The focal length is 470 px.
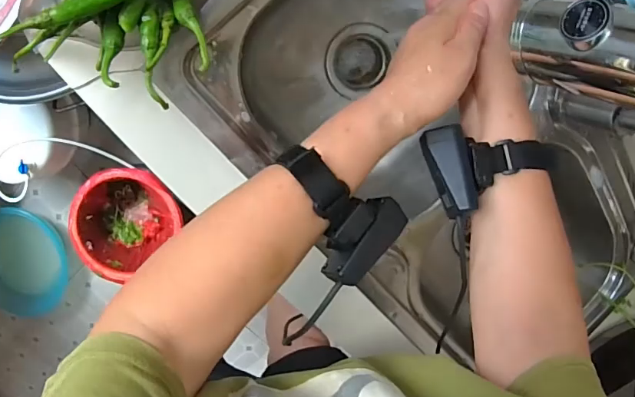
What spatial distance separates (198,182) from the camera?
47.4 centimetres

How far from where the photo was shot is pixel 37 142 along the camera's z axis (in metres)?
0.844

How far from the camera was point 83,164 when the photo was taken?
1189mm

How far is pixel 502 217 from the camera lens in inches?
13.53

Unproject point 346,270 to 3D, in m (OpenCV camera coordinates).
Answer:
(0.020, 0.050, 0.325)

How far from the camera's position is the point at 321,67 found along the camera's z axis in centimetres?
62.5

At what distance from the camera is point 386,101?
1.087 feet

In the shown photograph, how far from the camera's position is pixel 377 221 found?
1.097 feet

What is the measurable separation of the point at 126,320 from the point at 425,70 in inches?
10.37

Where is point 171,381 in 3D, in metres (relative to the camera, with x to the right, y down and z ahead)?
(-0.085, 0.107, 0.251)

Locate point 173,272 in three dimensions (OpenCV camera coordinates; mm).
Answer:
(-87, 45, 275)

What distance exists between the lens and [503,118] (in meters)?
0.358

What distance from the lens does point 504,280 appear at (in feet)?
1.113
